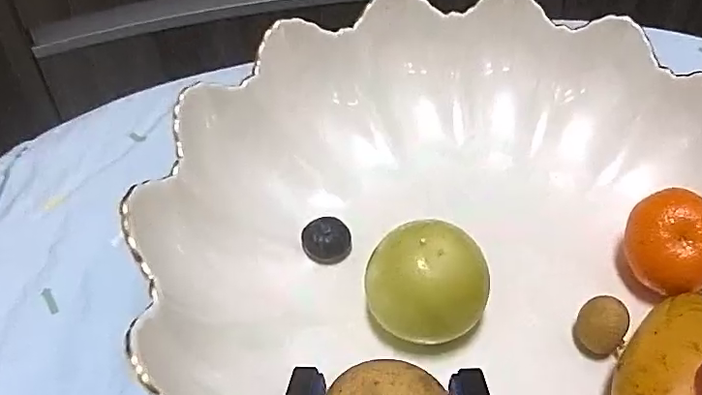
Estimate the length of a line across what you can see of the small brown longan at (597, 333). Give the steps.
Real span ≈ 2.6 cm
Edges: (586, 356), (615, 298)
Apparent span = √((615 - 586)² + (356 - 298)²) = 65 px
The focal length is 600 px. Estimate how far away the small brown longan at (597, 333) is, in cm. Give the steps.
Distance from the camera = focal length × real span / apparent span = 600 × 2.6 / 65 = 24.0 cm
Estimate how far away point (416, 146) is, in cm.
29.9
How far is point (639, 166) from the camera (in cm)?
28.3
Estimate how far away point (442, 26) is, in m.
0.296
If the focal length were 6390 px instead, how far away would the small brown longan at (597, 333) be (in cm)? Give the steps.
Distance from the camera = focal length × real span / apparent span = 6390 × 2.6 / 65 = 255.6 cm
